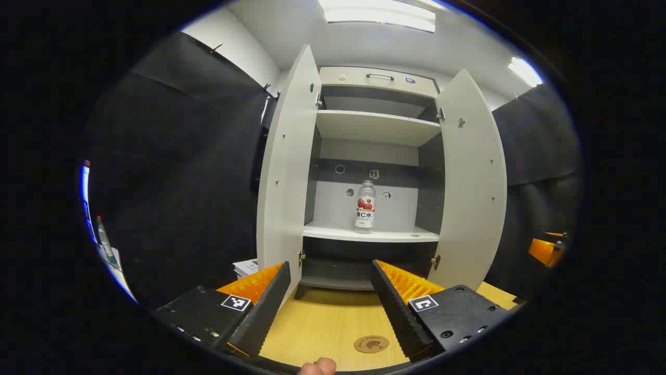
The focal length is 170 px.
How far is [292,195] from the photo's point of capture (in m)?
0.356

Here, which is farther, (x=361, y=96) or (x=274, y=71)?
(x=274, y=71)

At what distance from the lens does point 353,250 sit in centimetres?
69.0

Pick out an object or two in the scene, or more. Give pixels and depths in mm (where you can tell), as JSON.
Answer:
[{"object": "bottle", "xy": [365, 204], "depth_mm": 515}, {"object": "wooden desk", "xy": [322, 323]}]

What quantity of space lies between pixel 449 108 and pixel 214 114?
109.5 cm

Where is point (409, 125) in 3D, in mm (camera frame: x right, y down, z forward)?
(269, -259, 503)

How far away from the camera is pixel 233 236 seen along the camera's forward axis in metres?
0.850

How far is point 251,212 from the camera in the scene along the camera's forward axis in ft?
3.314

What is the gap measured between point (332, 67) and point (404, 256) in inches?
39.80

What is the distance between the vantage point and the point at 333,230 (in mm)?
523

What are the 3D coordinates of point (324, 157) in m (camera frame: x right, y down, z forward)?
(-0.038, -0.166, 0.733)

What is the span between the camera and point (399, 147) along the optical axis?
28.09 inches

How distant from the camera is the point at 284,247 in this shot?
1.047ft

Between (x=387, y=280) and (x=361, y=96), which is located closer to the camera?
(x=387, y=280)

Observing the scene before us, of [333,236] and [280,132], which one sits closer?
[280,132]

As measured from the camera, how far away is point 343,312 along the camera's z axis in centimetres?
42.3

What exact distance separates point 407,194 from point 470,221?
1.353ft

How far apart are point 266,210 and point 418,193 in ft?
2.223
